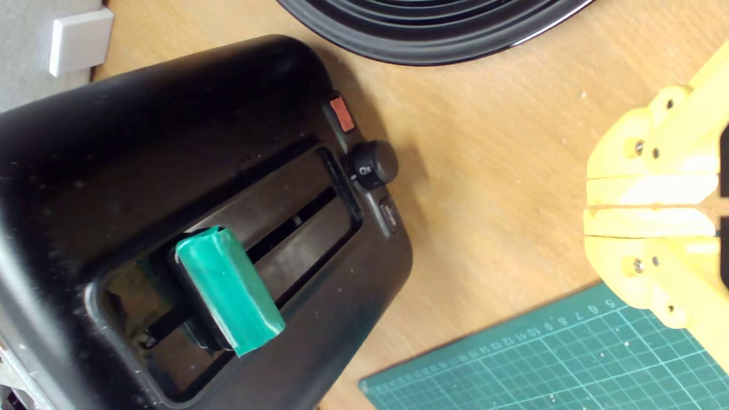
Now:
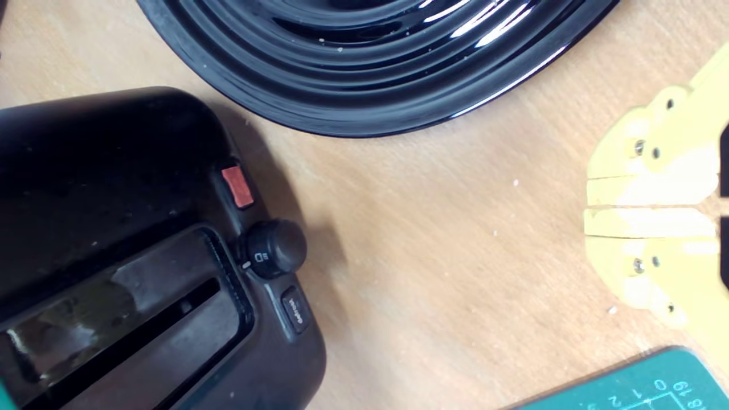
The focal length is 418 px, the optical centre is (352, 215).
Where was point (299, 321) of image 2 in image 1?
[393, 223]
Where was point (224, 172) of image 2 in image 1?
[332, 102]
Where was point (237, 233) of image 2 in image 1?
[344, 152]
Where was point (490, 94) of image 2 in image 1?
[558, 18]
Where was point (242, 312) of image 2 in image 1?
[353, 213]
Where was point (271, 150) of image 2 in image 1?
[361, 83]
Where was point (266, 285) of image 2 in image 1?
[368, 193]
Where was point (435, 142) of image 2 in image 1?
[510, 63]
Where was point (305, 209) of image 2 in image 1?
[391, 133]
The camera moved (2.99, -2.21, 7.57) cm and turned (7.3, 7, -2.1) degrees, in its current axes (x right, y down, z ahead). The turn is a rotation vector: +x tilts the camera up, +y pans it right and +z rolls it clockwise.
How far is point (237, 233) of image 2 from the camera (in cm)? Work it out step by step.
In image 1: (344, 152)
Lens distortion: small
Without the rotation = (344, 152) rotated by (-7.3, -7, 2.1) degrees = (294, 204)
Shift in x = 294 - 237 = 57 px
Pixels from centre = 294 - 352 = -58 px
Depth = (focal length * move right - pixels from centre * move ahead) / shift = (418 * 2.99 - (-58) * 7.57) / 57 = (1249.82 - (-439.06)) / 57 = 1688.88 / 57 = 29.6 cm
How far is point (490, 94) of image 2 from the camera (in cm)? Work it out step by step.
In image 1: (558, 18)
Lens distortion: small
Without the rotation = (558, 18) rotated by (-7.3, -7, 2.1) degrees = (495, 94)
Shift in x = 495 - 490 = 5 px, too small to triangulate
Estimated depth ~ 26.9 cm
